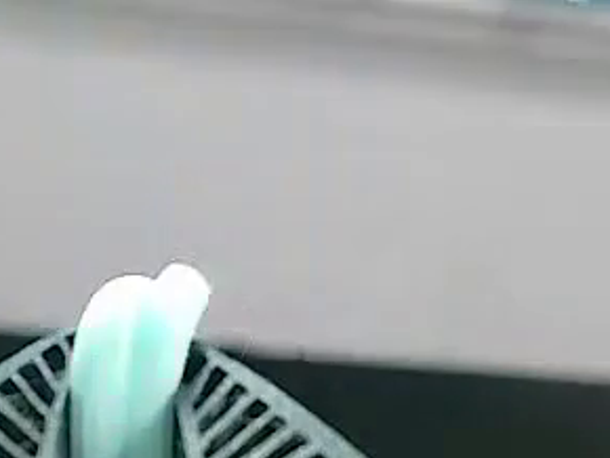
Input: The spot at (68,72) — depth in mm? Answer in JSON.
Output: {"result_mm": 487}
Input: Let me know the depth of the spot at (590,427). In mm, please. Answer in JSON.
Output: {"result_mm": 619}
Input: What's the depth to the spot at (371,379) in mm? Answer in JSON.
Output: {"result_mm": 617}
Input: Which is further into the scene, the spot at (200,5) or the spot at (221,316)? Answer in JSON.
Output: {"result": "spot at (221,316)"}
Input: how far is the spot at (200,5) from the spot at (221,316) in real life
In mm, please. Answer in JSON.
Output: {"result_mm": 207}
